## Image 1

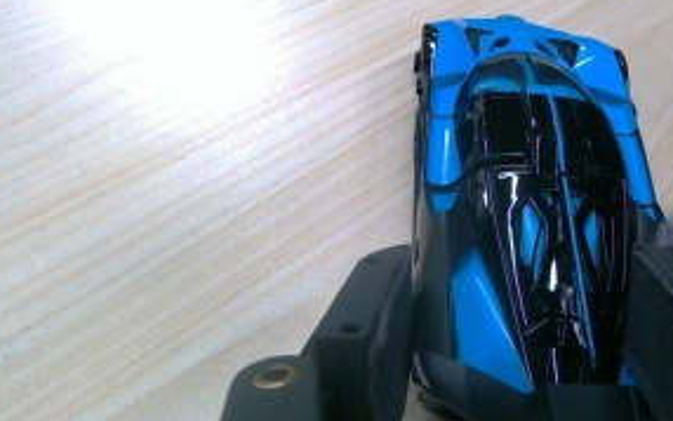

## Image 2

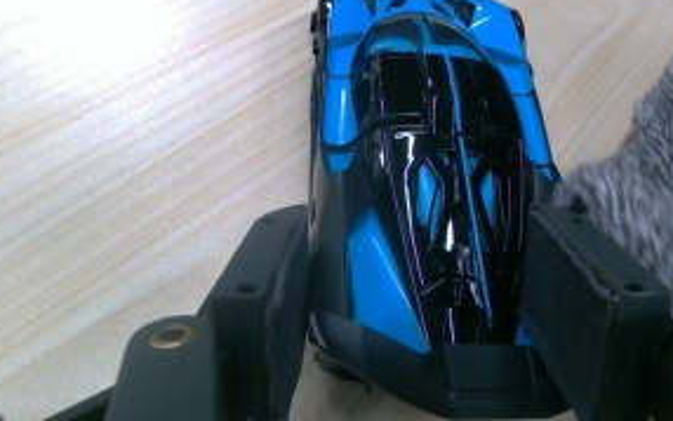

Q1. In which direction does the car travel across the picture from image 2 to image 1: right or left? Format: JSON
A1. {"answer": "right"}

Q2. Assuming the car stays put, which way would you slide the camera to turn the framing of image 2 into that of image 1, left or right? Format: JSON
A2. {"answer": "left"}

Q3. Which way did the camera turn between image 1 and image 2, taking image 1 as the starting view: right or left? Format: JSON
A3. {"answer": "right"}

